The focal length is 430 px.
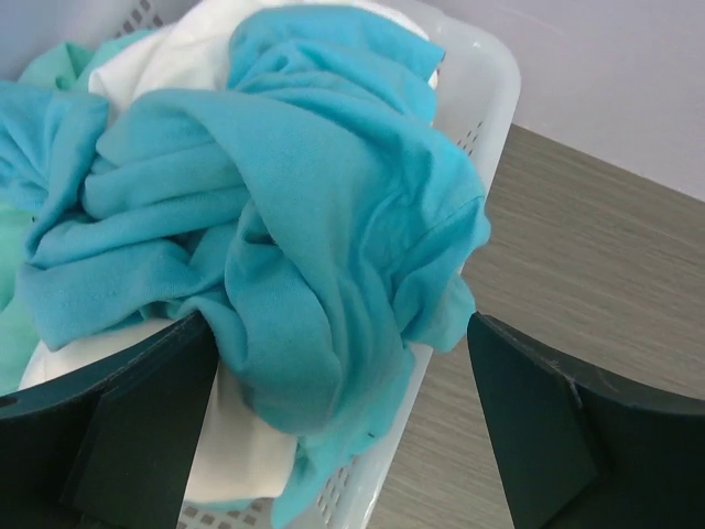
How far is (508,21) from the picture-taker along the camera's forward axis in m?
0.282

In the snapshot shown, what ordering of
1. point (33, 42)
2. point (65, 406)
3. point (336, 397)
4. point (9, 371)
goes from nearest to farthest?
point (65, 406) → point (336, 397) → point (9, 371) → point (33, 42)

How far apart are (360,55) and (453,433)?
0.254 meters

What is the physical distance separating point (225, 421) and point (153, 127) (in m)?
0.109

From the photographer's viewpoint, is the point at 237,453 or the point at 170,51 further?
the point at 170,51

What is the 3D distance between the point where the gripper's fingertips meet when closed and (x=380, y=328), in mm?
17

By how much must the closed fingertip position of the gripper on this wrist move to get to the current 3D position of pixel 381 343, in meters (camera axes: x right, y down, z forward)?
(0.014, 0.010, 0.011)

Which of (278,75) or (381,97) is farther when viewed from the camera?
(381,97)

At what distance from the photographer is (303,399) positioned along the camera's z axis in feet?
0.453

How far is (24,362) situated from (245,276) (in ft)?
0.485

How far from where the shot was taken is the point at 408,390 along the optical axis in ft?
0.679

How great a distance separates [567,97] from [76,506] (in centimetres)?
36.3

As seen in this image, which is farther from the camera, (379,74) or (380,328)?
(379,74)

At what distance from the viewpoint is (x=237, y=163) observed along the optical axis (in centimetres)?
13.8

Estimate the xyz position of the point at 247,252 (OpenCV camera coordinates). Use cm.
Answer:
(-3.5, -0.5, 14.1)

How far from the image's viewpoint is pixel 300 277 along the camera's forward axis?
14.0cm

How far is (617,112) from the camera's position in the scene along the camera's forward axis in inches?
12.31

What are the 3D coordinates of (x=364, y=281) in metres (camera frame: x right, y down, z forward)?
(0.004, 0.005, 0.156)

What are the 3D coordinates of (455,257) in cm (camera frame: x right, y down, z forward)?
(3.7, -0.4, 15.9)

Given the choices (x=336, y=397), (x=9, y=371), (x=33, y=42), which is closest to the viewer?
(x=336, y=397)

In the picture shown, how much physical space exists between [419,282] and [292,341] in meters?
0.055

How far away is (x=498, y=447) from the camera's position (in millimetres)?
120

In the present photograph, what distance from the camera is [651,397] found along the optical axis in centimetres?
7.3

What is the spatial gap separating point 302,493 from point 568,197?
0.307 m

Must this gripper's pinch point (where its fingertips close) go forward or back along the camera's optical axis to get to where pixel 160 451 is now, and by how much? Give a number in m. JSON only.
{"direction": "back", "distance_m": 0.048}

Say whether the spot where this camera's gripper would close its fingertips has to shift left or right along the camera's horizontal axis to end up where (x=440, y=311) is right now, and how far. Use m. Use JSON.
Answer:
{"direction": "right", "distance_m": 0.037}

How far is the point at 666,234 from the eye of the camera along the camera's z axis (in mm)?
351
